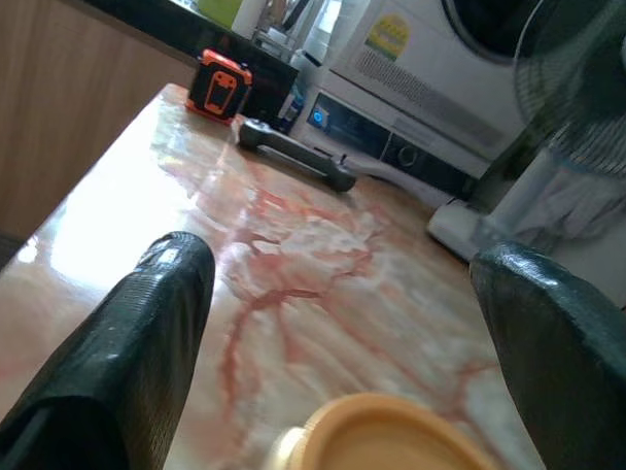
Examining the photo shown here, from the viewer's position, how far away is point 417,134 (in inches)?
42.00

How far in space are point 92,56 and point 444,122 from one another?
33.49 inches

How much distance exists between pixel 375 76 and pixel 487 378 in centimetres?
78.0

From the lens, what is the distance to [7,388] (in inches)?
7.03

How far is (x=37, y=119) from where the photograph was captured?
3.243 ft

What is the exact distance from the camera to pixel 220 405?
0.229 metres

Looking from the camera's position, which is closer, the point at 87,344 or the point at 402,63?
the point at 87,344

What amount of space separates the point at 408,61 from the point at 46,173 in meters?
0.925

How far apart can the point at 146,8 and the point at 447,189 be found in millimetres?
844

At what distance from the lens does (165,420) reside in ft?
0.241

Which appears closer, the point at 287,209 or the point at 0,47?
the point at 287,209

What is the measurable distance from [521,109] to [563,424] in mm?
722

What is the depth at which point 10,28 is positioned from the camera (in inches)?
35.44

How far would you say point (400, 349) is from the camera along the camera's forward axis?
0.371 m

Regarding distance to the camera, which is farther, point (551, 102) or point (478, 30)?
point (478, 30)

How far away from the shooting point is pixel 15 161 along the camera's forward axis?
1029 millimetres

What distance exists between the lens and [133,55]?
3.112 feet

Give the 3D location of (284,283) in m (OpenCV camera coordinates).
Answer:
(-0.025, 0.043, 0.367)

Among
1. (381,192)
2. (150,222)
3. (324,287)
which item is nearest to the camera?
(150,222)

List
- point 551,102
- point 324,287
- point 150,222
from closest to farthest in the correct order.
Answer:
1. point 150,222
2. point 324,287
3. point 551,102

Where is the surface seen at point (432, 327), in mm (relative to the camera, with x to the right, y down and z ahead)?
(128, 98, 443)

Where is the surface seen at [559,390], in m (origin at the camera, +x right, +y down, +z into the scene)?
(0.042, 0.026, 0.070)

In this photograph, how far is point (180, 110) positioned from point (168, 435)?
622 mm
